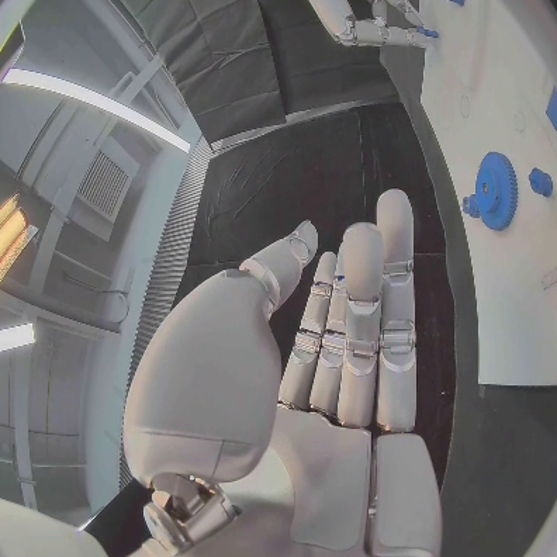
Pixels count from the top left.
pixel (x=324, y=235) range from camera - 80cm.
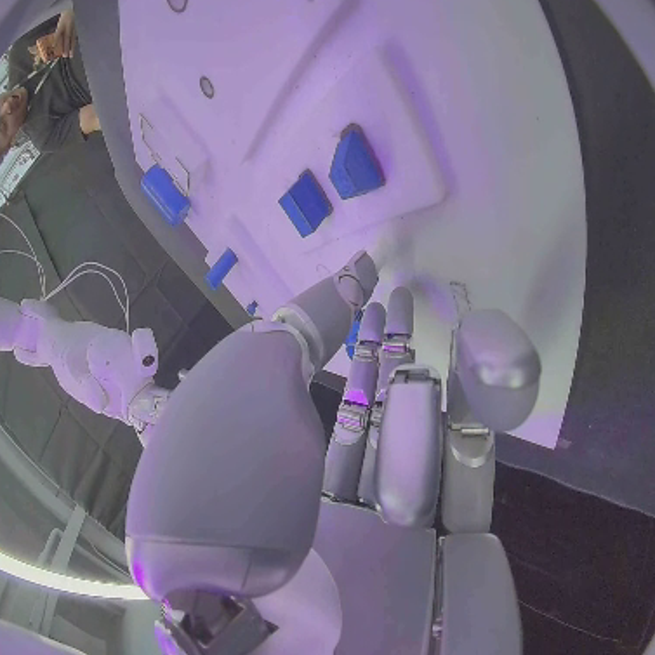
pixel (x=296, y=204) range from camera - 11cm.
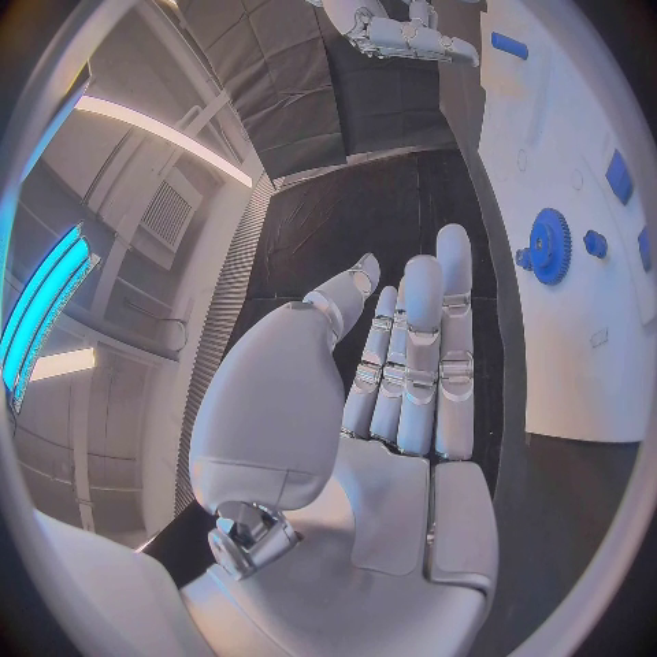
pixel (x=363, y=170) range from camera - 99cm.
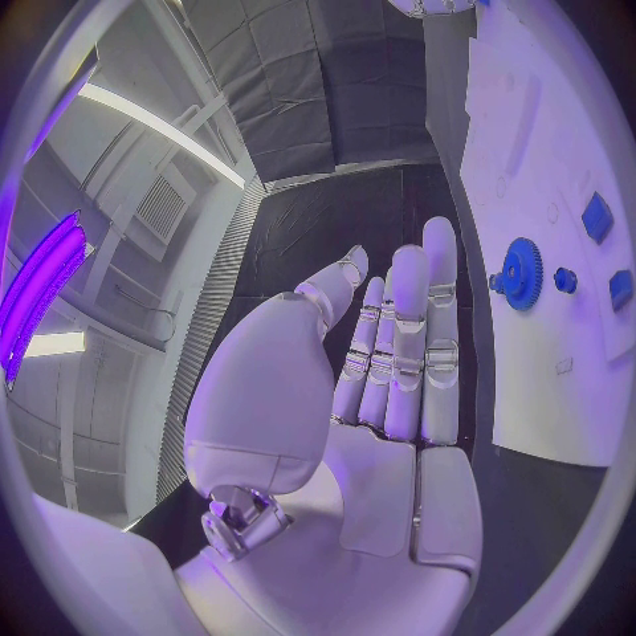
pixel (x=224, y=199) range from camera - 176cm.
